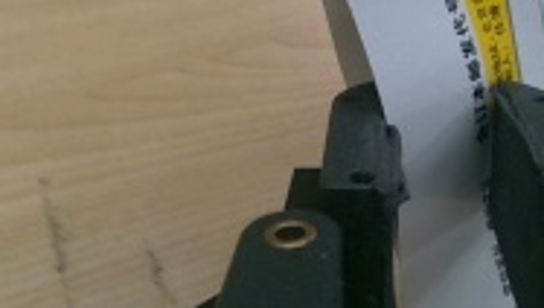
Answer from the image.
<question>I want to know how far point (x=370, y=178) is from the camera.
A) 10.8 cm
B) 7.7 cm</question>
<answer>B) 7.7 cm</answer>
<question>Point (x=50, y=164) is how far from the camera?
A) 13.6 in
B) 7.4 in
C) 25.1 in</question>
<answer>B) 7.4 in</answer>
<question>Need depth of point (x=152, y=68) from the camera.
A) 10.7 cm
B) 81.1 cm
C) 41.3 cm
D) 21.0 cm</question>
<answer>D) 21.0 cm</answer>
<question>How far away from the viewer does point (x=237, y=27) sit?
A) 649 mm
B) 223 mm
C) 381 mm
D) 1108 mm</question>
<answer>B) 223 mm</answer>
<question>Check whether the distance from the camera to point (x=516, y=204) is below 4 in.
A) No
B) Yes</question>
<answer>B) Yes</answer>
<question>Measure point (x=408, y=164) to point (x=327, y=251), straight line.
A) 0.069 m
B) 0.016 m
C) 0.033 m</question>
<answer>C) 0.033 m</answer>
